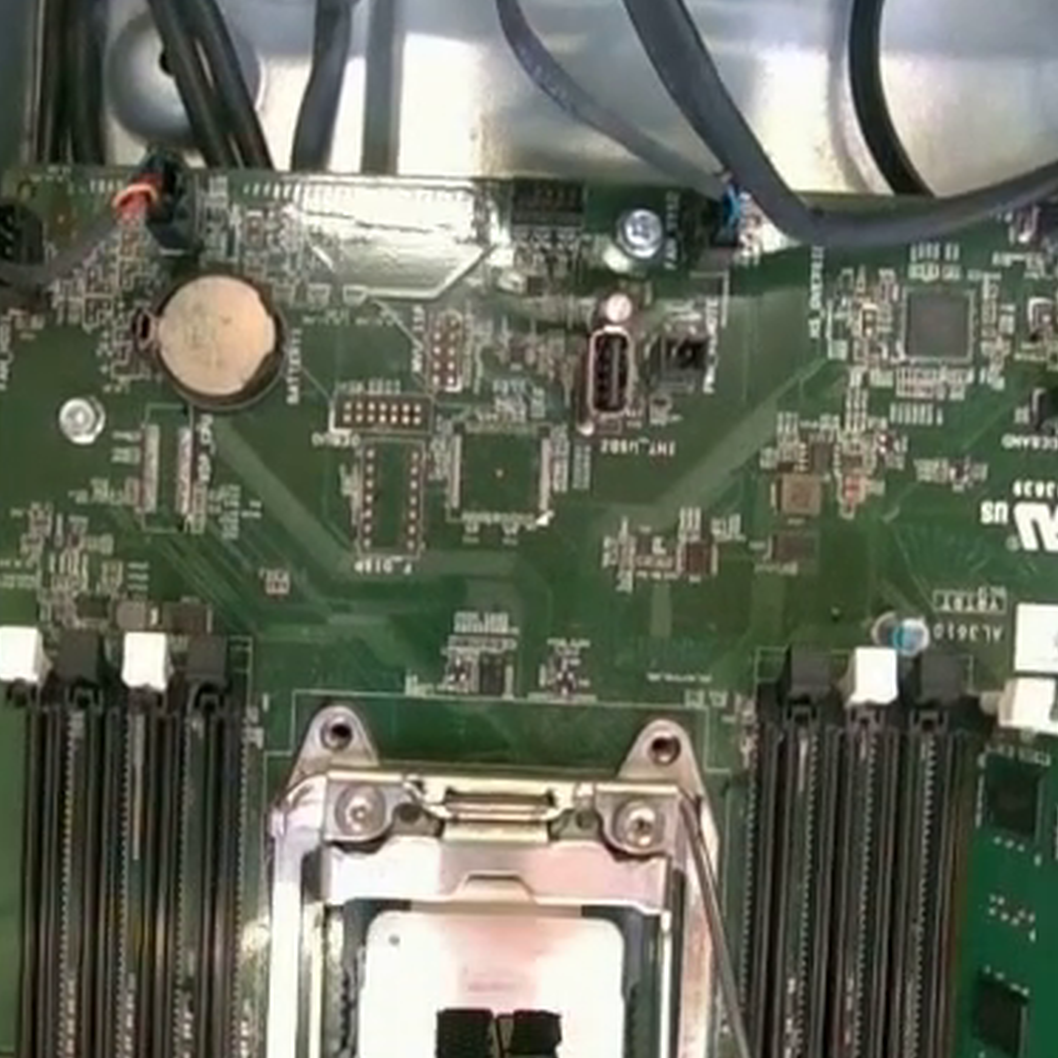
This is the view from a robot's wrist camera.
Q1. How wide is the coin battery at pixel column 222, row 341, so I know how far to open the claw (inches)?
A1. My estimate is 0.8in.

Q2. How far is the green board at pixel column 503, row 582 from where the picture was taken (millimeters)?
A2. Roughly 193mm from the viewpoint.

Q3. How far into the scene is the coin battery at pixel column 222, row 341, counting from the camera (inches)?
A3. I'd estimate 7.4in.

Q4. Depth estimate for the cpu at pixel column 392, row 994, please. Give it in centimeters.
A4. The cpu at pixel column 392, row 994 sits about 18.5cm away.

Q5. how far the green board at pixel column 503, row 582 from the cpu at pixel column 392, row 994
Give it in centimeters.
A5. Around 7.1cm.

